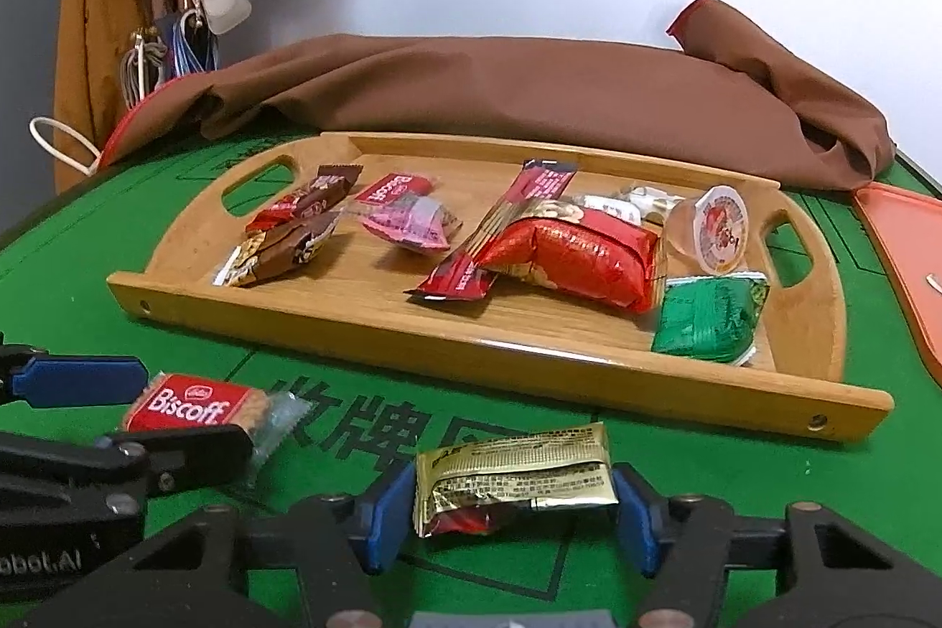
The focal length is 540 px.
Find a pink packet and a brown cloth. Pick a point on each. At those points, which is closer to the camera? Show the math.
Pink packet: pixel (417, 222), depth ~ 25.8 cm
Brown cloth: pixel (736, 100), depth ~ 47.3 cm
Compare the depths: 25.8 < 47.3
Closer: pink packet
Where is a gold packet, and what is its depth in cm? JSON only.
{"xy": [469, 488], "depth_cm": 13.6}
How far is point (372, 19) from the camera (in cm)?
94.2
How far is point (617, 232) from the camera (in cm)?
23.5
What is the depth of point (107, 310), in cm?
25.5
